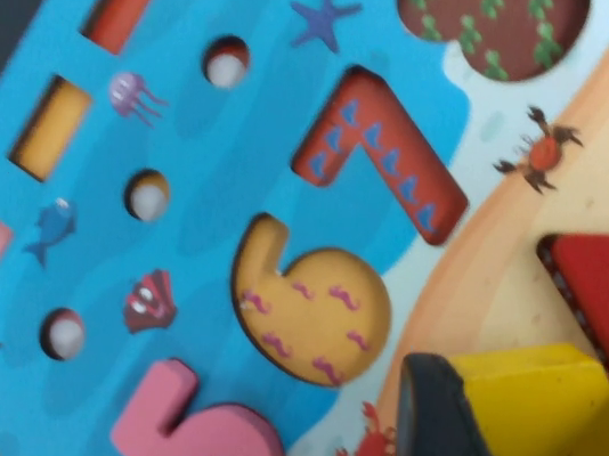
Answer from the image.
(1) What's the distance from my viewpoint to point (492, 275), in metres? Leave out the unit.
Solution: 0.138
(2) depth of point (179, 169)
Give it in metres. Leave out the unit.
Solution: 0.160
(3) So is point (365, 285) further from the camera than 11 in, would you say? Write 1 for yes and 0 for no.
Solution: 0
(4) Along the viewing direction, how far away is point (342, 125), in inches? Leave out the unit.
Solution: 6.0
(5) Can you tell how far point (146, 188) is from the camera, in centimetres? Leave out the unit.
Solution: 16.4
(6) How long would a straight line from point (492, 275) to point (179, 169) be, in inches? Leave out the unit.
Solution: 2.9
